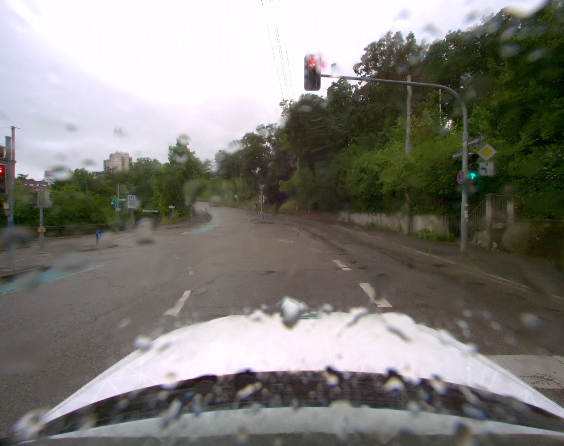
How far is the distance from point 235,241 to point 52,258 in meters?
7.60

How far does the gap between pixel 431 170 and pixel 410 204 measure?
3.48 meters

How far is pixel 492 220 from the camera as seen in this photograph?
8.90 meters

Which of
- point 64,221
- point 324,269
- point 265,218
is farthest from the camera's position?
point 265,218

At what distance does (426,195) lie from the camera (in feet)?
41.8

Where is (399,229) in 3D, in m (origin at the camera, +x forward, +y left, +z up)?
(15.76, -7.37, -0.41)

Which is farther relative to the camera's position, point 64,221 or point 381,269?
point 64,221

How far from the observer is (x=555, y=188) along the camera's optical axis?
6.76 metres

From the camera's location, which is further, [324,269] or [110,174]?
[110,174]

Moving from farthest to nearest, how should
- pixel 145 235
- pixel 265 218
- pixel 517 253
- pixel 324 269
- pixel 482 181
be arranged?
pixel 265 218 → pixel 145 235 → pixel 482 181 → pixel 517 253 → pixel 324 269

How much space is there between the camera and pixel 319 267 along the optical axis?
730 centimetres

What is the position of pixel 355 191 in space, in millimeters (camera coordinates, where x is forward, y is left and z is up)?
(20128, -5900, 2448)

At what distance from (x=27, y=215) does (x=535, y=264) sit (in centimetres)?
3288

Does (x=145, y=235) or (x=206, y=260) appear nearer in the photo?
(x=206, y=260)

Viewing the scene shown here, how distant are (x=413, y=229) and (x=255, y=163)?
4266 cm

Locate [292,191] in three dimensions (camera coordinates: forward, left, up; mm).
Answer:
(40289, -1742, 4972)

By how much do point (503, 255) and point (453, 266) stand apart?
6.98 feet

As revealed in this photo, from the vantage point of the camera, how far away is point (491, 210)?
8917 mm

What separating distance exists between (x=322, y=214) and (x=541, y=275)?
29.1m

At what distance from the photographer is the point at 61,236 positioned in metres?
23.7

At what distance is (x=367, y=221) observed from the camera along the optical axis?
872 inches

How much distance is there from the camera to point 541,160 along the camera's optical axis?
696cm

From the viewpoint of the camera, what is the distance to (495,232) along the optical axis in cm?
874
